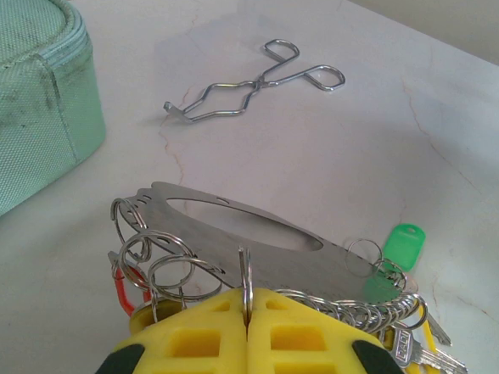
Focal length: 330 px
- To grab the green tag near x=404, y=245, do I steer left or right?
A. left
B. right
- B
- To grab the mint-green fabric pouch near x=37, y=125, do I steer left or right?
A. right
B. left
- B
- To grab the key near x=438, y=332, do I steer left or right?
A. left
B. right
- B
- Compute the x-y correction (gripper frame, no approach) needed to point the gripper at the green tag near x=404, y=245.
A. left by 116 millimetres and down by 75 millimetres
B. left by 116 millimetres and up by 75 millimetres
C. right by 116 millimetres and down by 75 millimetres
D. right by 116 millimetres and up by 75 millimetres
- C
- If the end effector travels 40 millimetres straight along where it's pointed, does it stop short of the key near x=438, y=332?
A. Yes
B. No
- A
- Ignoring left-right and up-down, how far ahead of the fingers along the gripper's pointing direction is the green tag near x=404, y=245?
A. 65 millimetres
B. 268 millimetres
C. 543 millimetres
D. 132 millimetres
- D
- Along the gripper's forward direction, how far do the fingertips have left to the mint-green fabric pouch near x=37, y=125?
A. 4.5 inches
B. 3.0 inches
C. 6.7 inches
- A
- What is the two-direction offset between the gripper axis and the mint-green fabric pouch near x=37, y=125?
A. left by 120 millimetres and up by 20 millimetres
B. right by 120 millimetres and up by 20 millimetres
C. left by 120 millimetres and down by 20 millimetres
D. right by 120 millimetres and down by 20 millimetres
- A
